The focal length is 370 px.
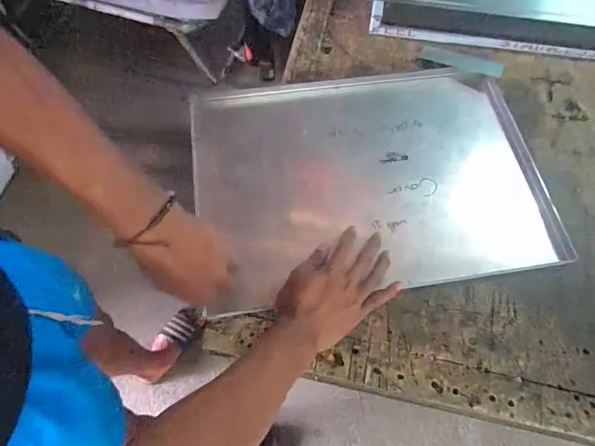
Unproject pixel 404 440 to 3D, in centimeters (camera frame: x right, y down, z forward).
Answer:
(30.9, 62.9, 108.0)

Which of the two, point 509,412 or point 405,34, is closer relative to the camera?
point 509,412

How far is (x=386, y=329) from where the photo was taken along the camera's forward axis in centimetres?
47.4

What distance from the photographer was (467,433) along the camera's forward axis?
1140mm

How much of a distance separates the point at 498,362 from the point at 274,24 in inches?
52.22

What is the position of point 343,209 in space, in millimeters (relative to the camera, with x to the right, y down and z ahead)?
(66, -20, 541)

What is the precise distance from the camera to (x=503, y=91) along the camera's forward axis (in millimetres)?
612

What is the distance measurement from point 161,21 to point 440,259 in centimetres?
141.5

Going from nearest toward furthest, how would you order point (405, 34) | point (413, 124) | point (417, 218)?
point (417, 218), point (413, 124), point (405, 34)

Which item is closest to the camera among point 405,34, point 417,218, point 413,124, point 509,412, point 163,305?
point 509,412

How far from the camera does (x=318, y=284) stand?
0.45 meters

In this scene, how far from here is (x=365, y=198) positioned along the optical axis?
0.55 meters

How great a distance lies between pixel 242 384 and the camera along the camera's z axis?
326 mm

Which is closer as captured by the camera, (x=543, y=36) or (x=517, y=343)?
(x=517, y=343)

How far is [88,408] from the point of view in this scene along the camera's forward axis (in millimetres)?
497

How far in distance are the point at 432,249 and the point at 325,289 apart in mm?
175

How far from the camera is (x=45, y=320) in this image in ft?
1.62

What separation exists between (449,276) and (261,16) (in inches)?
48.26

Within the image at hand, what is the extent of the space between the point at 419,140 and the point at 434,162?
0.147 feet

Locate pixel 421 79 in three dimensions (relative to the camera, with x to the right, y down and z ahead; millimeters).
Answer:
(209, -243, 633)

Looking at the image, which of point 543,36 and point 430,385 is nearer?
point 430,385

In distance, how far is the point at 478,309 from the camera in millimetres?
485

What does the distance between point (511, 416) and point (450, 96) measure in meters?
0.48
